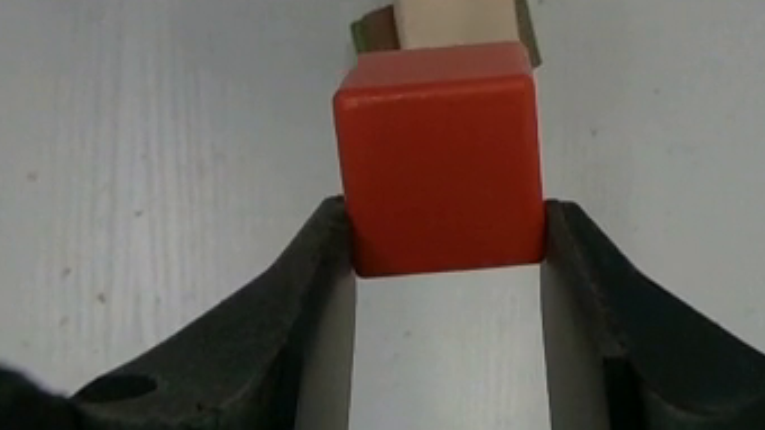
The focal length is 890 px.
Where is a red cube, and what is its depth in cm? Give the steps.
Location: (439, 158)
Edge pixels: (430, 50), (448, 270)
Apparent size = √((448 - 430)² + (270 - 50)²) = 221 px
True size ≈ 3.6 cm
Depth = focal length × true size / apparent size = 890 × 3.6 / 221 = 14.5 cm
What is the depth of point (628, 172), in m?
0.330
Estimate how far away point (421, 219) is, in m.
0.136
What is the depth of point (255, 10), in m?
0.320
